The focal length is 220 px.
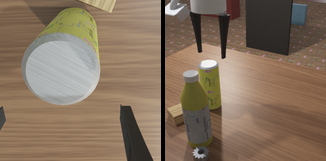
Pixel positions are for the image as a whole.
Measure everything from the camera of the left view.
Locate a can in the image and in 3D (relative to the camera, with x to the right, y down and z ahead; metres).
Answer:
[63,59], at (-0.011, -0.014, 0.138)

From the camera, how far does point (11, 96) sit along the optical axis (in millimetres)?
310

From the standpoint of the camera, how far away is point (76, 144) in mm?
342

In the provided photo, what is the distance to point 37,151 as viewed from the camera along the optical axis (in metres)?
0.352

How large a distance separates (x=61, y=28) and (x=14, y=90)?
0.184 metres

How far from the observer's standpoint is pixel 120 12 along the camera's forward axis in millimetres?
251

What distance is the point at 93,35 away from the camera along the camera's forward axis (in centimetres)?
17.5

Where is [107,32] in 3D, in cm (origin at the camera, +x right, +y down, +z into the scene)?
(3.3, -5.9, 26.3)

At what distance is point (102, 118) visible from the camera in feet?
1.047

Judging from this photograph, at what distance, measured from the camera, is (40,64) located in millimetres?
140

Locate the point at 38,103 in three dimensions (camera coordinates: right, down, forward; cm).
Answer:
(-5.9, 3.2, 31.2)

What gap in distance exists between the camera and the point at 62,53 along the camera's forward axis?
0.136m
